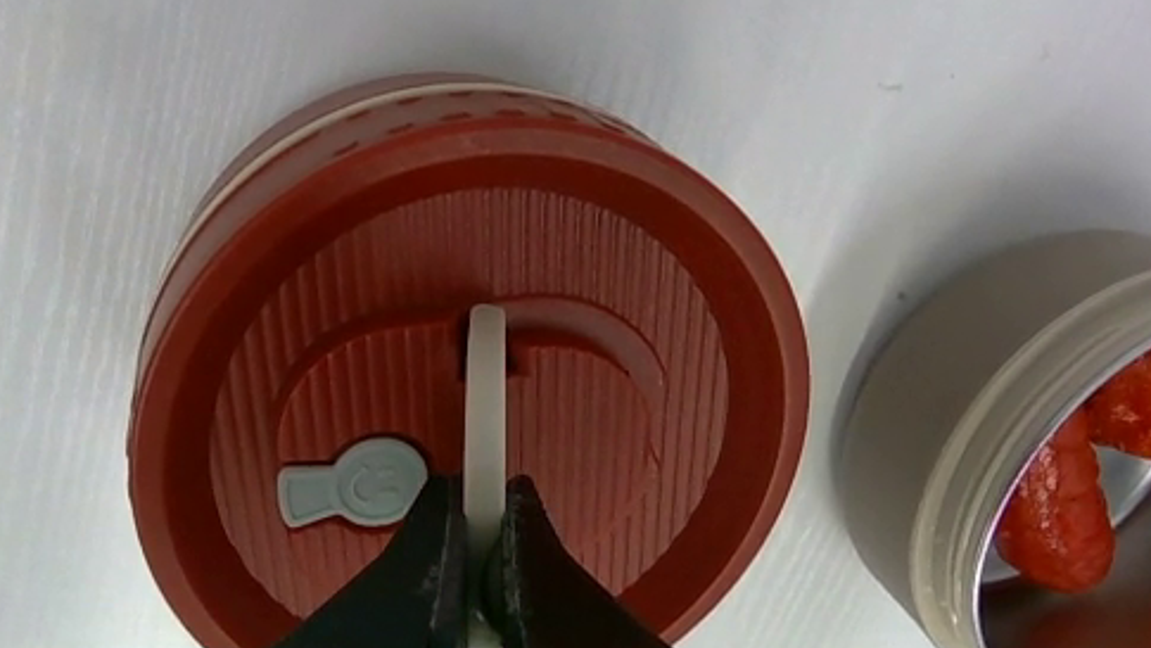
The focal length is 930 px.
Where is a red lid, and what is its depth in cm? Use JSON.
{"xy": [404, 202], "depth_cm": 13.2}
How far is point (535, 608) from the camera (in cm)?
8.9
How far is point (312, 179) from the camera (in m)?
0.127
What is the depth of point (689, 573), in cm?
16.7
